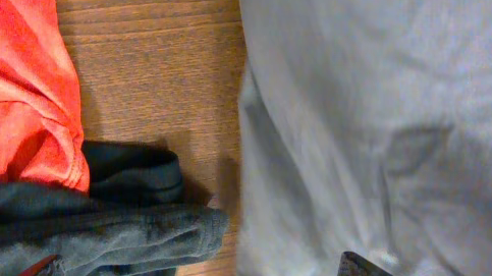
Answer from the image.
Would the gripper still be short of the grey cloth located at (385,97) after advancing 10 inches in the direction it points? no
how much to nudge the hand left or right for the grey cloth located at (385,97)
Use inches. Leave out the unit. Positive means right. 4.4
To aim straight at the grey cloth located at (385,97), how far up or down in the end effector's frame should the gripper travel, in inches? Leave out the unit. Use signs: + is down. -0.6
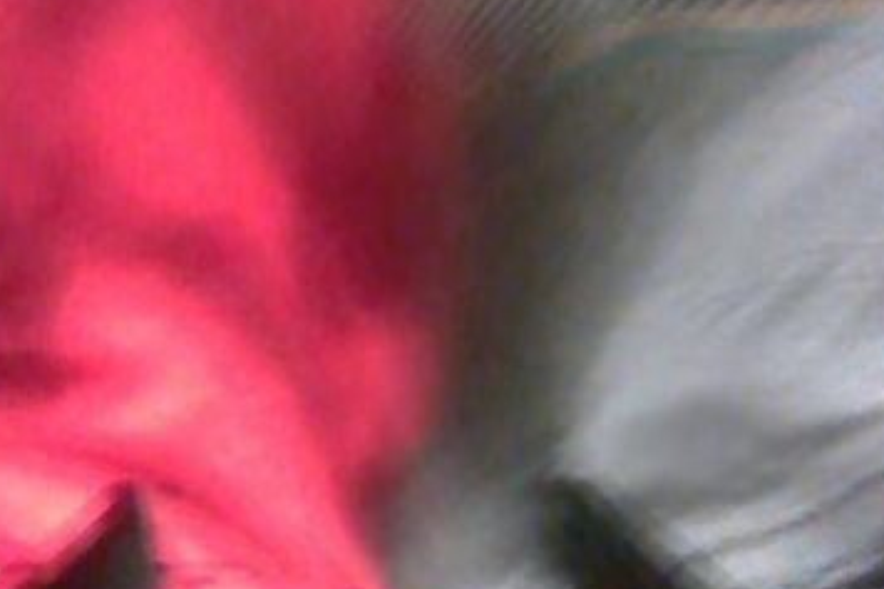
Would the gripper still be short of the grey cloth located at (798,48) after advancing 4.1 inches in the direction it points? no
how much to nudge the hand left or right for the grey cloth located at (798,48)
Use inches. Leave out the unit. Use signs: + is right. 2.5
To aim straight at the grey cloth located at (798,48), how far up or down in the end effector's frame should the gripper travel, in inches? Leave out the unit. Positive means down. -1.8
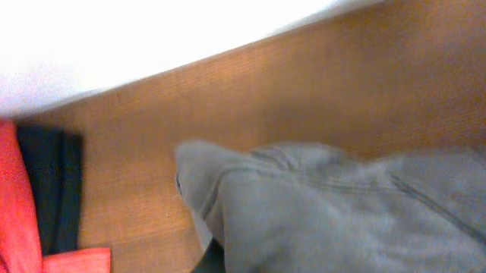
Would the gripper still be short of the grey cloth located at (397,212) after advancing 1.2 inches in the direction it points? yes
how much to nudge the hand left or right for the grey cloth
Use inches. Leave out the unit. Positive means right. 4.6
